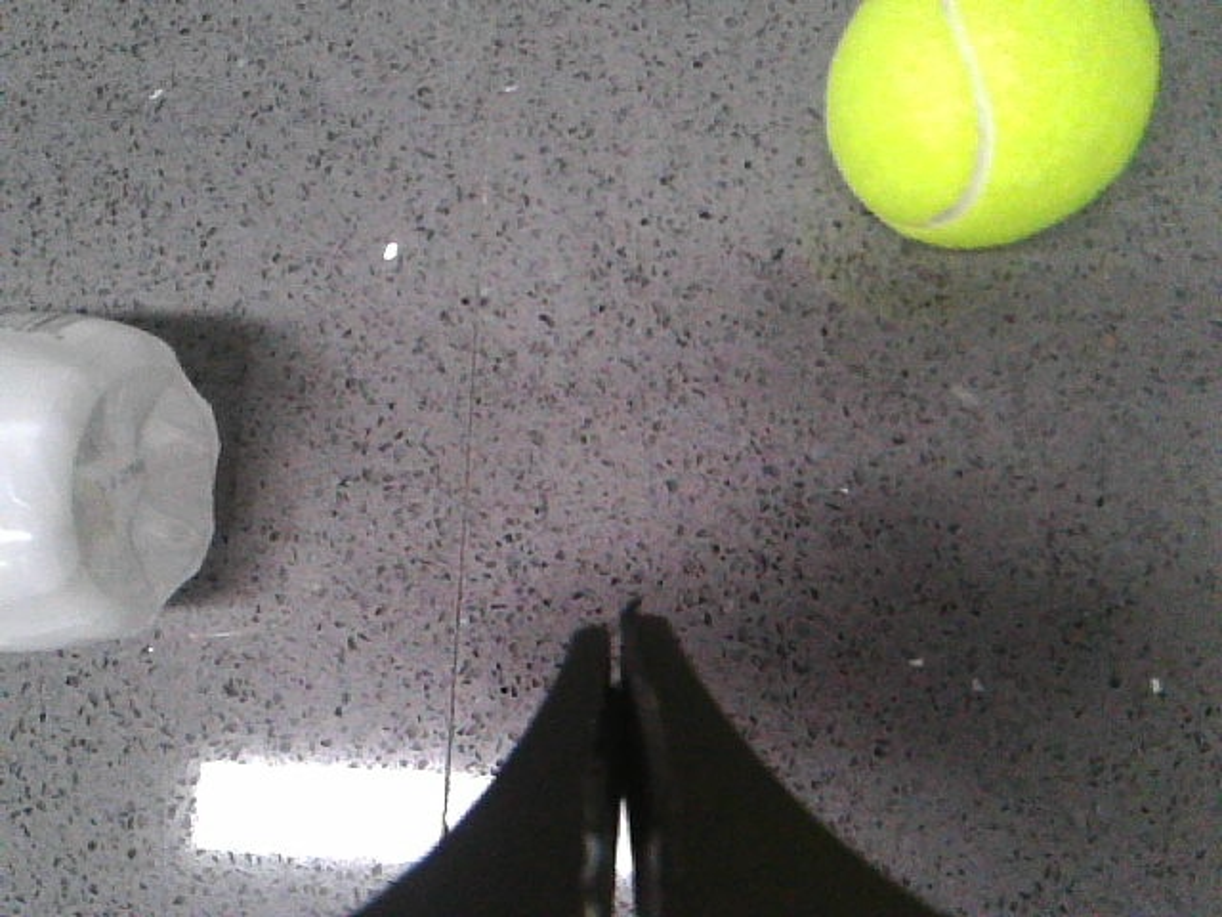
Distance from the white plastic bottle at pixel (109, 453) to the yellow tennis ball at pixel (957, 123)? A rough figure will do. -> About 181 mm.
